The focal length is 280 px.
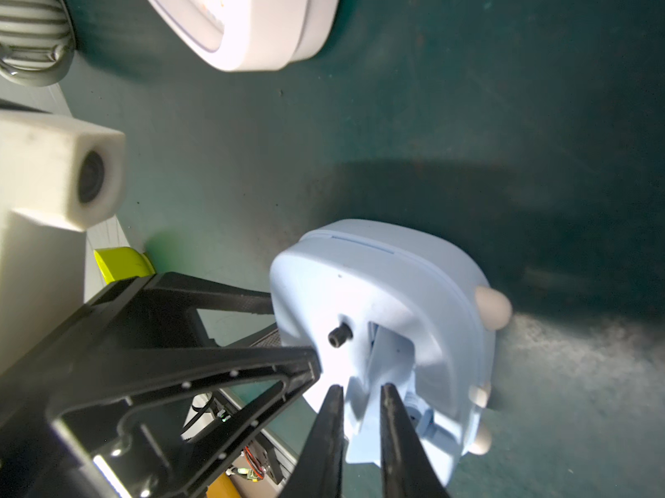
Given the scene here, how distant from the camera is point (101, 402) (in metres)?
0.095

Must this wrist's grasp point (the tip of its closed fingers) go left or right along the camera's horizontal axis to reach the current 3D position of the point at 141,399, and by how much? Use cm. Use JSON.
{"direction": "left", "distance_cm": 7.3}

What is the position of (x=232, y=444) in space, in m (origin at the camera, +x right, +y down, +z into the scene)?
(-0.041, 0.077, 0.123)

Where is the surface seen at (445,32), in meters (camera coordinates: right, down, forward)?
(0.035, -0.062, 0.082)

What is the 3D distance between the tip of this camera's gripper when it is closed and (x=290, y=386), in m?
0.036

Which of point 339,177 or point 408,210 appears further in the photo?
point 339,177

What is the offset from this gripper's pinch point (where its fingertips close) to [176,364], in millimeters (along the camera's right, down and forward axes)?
(-63, -11, 9)

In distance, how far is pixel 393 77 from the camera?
98mm

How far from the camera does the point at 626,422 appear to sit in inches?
3.28

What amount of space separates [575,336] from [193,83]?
0.241m

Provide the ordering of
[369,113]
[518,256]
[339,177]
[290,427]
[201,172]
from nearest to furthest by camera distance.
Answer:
1. [518,256]
2. [369,113]
3. [339,177]
4. [201,172]
5. [290,427]

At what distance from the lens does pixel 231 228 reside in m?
0.229

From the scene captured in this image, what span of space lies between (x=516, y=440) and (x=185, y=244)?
0.327 metres

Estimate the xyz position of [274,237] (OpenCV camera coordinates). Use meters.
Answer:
(-0.038, -0.008, 0.190)

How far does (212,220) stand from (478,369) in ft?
0.752

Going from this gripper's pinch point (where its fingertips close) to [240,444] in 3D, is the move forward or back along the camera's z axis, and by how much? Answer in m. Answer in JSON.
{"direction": "forward", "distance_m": 0.027}

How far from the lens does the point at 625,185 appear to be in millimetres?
65

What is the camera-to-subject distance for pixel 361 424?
0.322ft

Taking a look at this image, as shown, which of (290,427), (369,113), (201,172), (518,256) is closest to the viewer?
(518,256)

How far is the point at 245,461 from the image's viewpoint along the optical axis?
1.396 feet

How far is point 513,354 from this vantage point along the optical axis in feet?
0.334

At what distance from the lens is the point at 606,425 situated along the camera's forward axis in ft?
0.289

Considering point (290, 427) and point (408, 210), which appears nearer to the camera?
point (408, 210)

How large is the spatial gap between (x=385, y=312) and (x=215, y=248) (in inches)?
8.76

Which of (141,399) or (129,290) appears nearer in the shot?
(141,399)

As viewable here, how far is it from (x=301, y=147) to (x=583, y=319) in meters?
0.131
